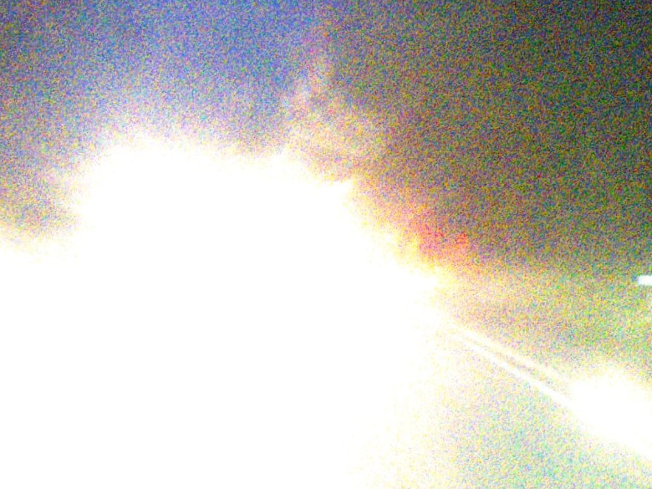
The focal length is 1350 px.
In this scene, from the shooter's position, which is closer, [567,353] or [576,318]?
[567,353]

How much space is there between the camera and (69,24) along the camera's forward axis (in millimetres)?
36183

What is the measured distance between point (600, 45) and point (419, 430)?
3180cm

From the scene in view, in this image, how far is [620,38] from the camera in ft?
122

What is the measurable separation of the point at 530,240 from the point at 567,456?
122 feet

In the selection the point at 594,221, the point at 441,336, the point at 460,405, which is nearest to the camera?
the point at 460,405

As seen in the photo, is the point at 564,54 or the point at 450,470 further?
the point at 564,54

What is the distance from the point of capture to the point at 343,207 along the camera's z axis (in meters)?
23.3

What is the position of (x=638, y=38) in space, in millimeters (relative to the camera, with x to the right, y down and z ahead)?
(8614, -5424, 36712)

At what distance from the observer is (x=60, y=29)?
36.2 meters

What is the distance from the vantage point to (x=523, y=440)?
1058cm

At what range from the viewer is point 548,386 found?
1554cm

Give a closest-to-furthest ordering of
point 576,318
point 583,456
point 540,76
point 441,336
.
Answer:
point 583,456 < point 441,336 < point 576,318 < point 540,76

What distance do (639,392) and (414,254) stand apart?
10.3m

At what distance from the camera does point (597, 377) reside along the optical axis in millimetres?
14665

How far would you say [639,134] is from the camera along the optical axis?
1431 inches

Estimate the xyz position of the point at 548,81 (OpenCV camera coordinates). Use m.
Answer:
(6.57, -4.58, 39.41)

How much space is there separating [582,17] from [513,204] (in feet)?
25.4

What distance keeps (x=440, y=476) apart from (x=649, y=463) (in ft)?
6.29

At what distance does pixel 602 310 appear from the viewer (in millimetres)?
23841

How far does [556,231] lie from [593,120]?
12.0ft

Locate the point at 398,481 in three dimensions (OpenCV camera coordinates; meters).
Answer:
(0.48, 1.50, 9.00)
